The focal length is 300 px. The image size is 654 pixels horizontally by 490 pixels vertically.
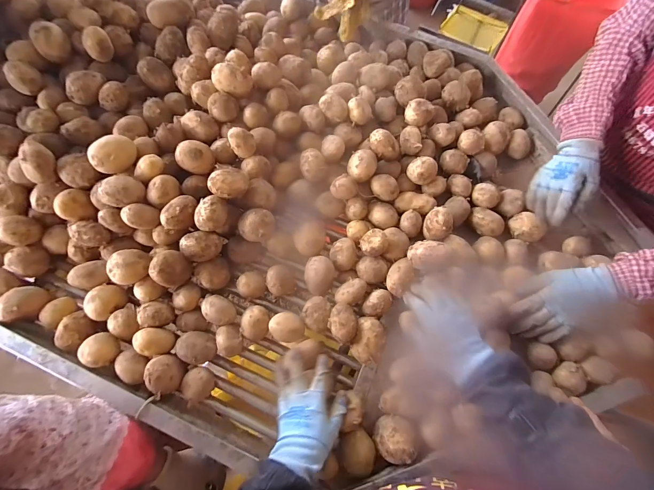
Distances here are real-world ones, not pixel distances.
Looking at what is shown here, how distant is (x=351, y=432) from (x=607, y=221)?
656mm

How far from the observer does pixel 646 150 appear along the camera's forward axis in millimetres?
568

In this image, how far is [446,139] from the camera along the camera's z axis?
0.656m

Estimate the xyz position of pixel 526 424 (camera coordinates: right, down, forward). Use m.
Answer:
(0.233, 0.209, 0.355)

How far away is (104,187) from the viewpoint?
50.6 centimetres

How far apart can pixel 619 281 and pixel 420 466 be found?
425mm

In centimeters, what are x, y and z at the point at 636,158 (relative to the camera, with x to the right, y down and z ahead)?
(60.6, -17.0, 59.7)

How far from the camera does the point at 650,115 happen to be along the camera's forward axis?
54.2 cm

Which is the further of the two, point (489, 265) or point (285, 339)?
point (489, 265)

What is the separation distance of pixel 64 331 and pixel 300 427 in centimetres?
41.9

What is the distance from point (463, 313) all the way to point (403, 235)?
0.640ft

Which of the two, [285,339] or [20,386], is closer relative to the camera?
[285,339]

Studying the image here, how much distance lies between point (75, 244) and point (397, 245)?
1.927 feet

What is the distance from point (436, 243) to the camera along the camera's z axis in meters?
0.531

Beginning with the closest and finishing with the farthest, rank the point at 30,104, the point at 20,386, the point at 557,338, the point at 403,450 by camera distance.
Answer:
the point at 403,450 → the point at 557,338 → the point at 30,104 → the point at 20,386

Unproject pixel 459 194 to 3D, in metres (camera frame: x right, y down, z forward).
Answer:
(0.279, -0.107, 0.641)

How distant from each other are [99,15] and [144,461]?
2.766 feet

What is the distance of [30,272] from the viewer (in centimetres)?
55.5

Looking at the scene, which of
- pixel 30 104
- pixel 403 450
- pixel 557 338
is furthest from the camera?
pixel 30 104

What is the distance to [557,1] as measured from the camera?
1.119m

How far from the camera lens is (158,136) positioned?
576 millimetres

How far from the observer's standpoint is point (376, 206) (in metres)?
0.607

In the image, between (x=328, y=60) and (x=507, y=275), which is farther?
(x=328, y=60)
